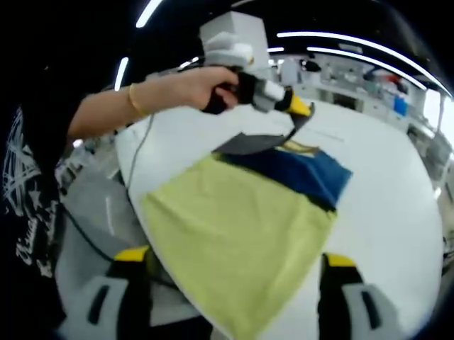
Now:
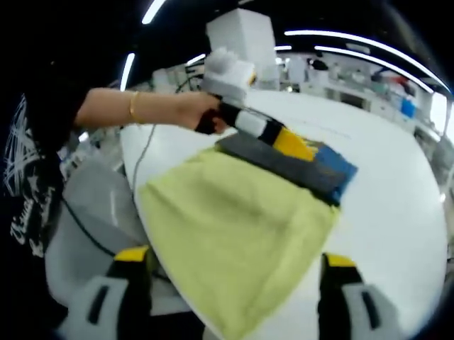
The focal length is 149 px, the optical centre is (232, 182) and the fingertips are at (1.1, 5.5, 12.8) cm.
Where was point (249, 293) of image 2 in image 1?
[253, 296]
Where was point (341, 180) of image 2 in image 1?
[337, 185]
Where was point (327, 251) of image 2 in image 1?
[327, 251]
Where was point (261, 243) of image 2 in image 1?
[262, 247]
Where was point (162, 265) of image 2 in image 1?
[167, 272]
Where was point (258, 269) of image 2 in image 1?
[261, 273]
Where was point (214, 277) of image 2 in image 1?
[219, 281]
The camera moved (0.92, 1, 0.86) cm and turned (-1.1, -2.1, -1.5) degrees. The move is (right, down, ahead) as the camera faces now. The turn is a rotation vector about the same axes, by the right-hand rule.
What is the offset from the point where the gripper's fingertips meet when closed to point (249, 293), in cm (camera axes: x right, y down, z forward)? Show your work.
Same point in image 1: (253, 296)
Lens distortion: too large to triangulate
Estimated depth: about 13.9 cm
Right of the camera: about 2.0 cm
Down from the camera: about 13.1 cm
From the fingertips = (right, down, depth) - fingertips = (2.0, 13.1, 13.9) - (1.1, 5.5, 12.8) = (0.9, 7.6, 1.1) cm
Would closing now pinch that exact spot? no
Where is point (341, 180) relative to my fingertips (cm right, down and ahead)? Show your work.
Same point in image 1: (337, 185)
Lens distortion: too large to triangulate
Estimated depth: about 22.7 cm
Right of the camera: about 20.4 cm
Down from the camera: about -0.3 cm
From the fingertips = (right, down, depth) - fingertips = (20.4, -0.3, 22.7) - (1.1, 5.5, 12.8) = (19.3, -5.8, 9.9) cm
Would closing now pinch that exact spot? no
